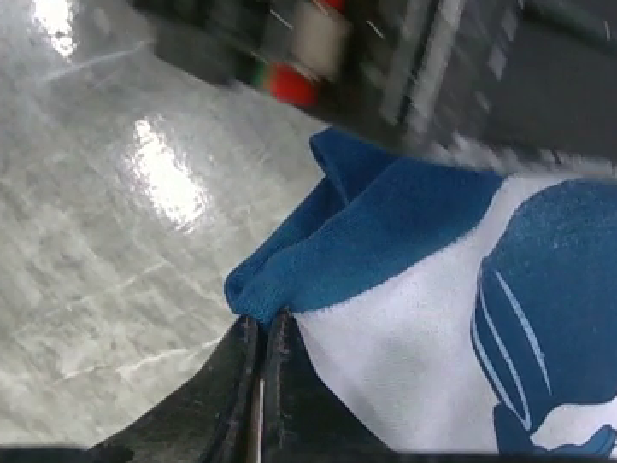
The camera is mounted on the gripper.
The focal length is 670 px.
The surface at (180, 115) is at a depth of 22.5 centimeters.
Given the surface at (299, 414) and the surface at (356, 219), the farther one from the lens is the surface at (356, 219).
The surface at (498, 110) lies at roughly 10.1 centimeters from the camera.
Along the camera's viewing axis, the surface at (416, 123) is 8.8 centimeters out.
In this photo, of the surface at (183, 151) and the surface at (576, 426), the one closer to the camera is the surface at (576, 426).
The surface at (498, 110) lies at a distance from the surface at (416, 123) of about 2.0 centimeters.
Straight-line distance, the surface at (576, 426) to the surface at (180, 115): 15.5 centimeters.
